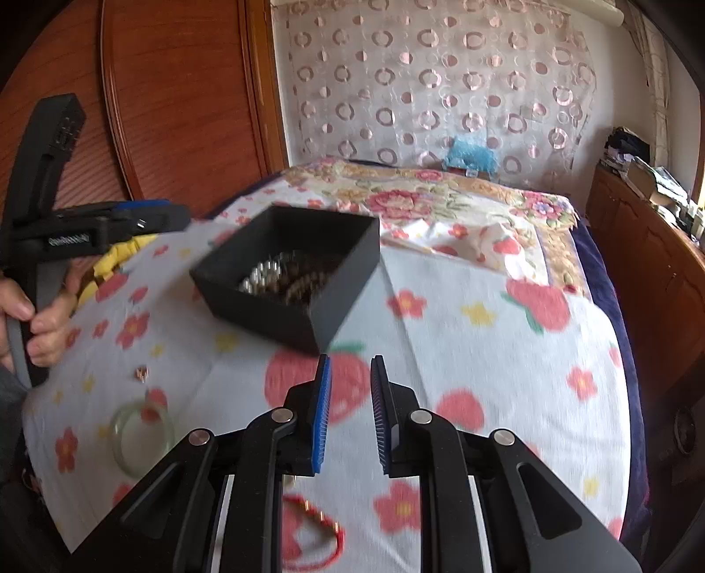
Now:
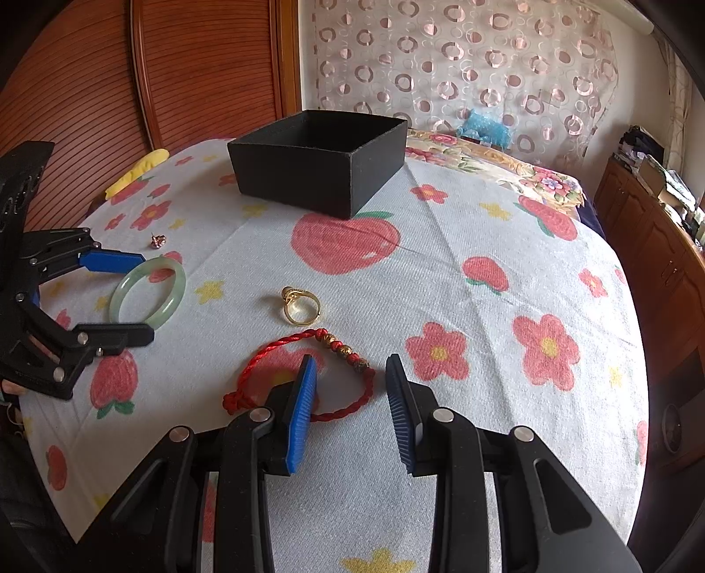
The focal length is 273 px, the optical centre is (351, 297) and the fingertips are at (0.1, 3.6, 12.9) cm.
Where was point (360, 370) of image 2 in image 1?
[332, 530]
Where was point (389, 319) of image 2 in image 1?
[358, 480]
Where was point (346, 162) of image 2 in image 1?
[306, 319]
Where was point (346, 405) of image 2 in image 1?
[320, 560]
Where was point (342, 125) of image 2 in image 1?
[310, 226]
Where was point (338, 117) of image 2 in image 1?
[305, 213]
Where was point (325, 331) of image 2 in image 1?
[301, 496]
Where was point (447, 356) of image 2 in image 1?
[411, 510]
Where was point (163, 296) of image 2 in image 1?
[158, 442]
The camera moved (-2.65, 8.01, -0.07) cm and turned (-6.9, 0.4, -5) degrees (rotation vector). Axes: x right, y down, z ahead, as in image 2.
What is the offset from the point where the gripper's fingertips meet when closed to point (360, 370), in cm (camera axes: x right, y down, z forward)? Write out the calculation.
In image 1: (332, 530)
Lens distortion: too large to triangulate
Estimated depth ≈ 12.8 cm
Right of the camera = (x − centre x) × depth ÷ focal length = (360 − 351) × 12.8 ÷ 273 = 0.4 cm
Down from the camera = (y − centre y) × depth ÷ focal length = (370 − 297) × 12.8 ÷ 273 = 3.4 cm
Offset = (right, down, depth) − fingertips = (0.4, 3.4, 12.8) − (0.1, 3.6, 12.9) = (0.3, -0.2, -0.1) cm
Is that point where the fingertips would close? yes
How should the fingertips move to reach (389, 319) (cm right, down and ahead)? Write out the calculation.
In image 1: (358, 480)
Lens distortion: too large to triangulate
Estimated depth ≈ 14.8 cm
Right of the camera = (x − centre x) × depth ÷ focal length = (389 − 351) × 14.8 ÷ 273 = 2.1 cm
Down from the camera = (y − centre y) × depth ÷ focal length = (319 − 297) × 14.8 ÷ 273 = 1.2 cm
Offset = (right, down, depth) − fingertips = (2.1, 1.2, 14.8) − (0.1, 3.6, 12.9) = (2.0, -2.4, 1.9) cm
Is that point where the fingertips would close? no
